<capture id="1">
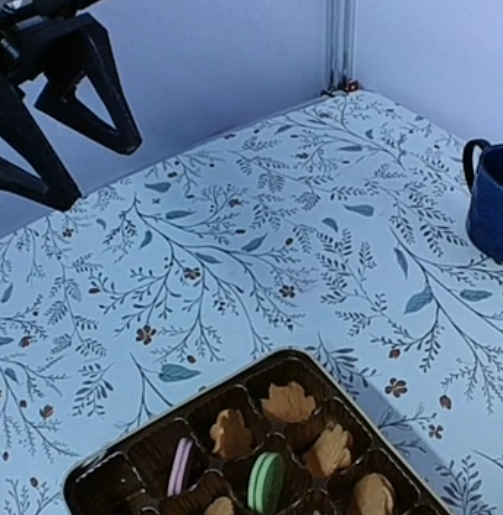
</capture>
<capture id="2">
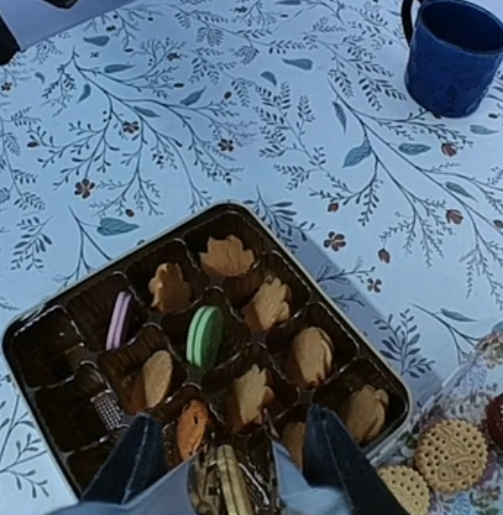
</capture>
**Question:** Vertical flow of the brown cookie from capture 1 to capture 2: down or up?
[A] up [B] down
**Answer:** A

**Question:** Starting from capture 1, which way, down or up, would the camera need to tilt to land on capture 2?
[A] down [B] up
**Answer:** A

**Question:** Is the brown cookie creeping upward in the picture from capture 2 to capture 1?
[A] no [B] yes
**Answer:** A

